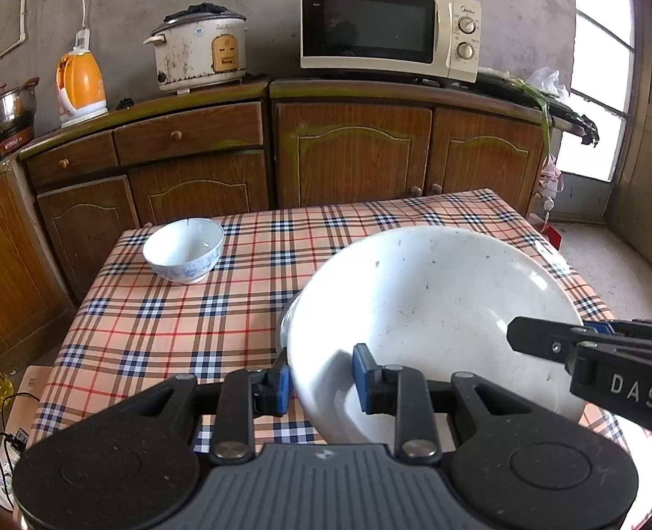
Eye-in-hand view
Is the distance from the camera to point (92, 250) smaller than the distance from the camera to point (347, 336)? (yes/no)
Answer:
no
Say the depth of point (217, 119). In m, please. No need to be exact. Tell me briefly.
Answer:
About 0.63 m.
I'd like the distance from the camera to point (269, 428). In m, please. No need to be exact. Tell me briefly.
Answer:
0.29 m from the camera.
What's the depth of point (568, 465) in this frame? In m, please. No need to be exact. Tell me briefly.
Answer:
Point (568, 465) sits about 0.04 m away.
